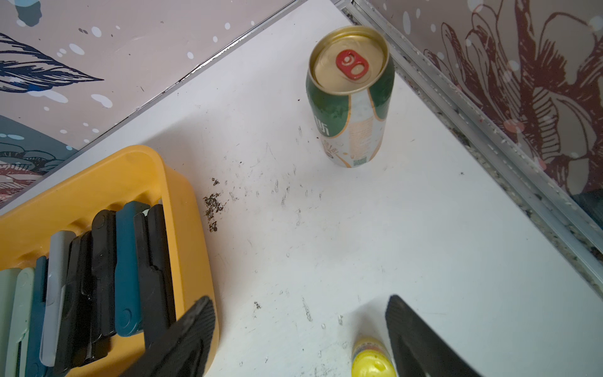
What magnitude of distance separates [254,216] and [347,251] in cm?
11.4

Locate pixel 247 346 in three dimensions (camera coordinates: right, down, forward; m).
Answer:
(-0.054, 0.154, 0.218)

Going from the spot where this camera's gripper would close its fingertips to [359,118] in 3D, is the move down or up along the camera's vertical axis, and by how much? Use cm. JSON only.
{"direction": "up", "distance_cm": 9.6}

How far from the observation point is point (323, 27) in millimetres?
313

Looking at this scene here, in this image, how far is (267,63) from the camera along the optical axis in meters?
0.320

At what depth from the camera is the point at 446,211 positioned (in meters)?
0.209

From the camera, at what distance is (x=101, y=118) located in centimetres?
37.8

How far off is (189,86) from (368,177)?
1.033ft

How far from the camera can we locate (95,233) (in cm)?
26.4

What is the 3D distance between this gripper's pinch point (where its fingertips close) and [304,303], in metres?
0.136

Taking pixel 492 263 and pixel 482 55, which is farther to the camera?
pixel 482 55

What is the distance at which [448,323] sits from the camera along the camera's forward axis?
0.184 m

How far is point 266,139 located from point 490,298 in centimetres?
27.5

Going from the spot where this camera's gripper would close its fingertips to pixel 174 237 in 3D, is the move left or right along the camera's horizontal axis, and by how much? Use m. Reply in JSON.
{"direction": "left", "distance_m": 0.114}

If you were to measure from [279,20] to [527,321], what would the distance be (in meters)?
0.446

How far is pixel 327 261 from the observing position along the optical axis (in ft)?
0.730

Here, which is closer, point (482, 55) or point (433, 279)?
point (433, 279)

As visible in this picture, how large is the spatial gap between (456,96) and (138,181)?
433 millimetres

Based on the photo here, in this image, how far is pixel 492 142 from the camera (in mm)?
258

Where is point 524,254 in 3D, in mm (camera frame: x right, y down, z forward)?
(196, 56, 185)

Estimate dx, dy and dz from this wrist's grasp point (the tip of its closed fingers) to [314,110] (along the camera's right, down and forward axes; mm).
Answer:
(10, -106, 73)

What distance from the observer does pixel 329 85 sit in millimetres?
146

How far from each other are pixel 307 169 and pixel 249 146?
0.089 m

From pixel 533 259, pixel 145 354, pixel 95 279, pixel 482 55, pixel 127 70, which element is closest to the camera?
pixel 145 354

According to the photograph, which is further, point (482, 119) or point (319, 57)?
point (482, 119)

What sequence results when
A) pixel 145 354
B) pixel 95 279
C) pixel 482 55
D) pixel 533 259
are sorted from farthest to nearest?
pixel 95 279 → pixel 482 55 → pixel 533 259 → pixel 145 354

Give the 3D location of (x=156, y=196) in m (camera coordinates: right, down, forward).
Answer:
(-0.198, 0.013, 0.291)
